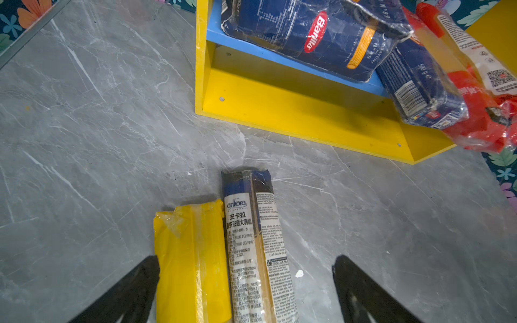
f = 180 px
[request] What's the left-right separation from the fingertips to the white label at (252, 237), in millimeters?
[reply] right 7 millimeters
